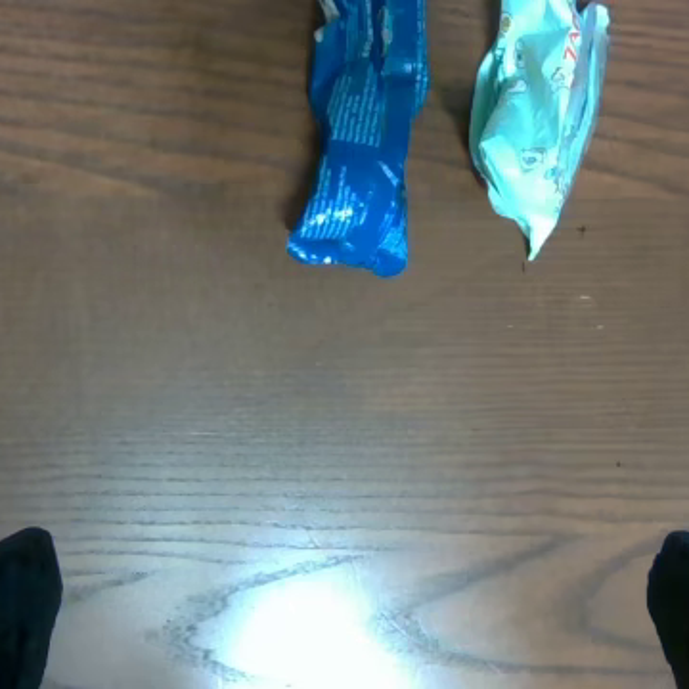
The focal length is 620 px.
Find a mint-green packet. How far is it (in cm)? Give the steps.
Pixel: (544, 64)
Edges: (472, 113), (590, 137)
Size in pixels = √((590 − 472)² + (137 − 113)²) = 120 px
True size ≈ 5.8 cm
Depth = focal length × true size / size in pixels = 620 × 5.8 / 120 = 30.0 cm
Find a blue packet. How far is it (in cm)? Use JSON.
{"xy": [370, 83], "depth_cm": 27.7}
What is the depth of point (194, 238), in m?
0.298
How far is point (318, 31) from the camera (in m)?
0.291
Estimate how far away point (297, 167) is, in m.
0.304
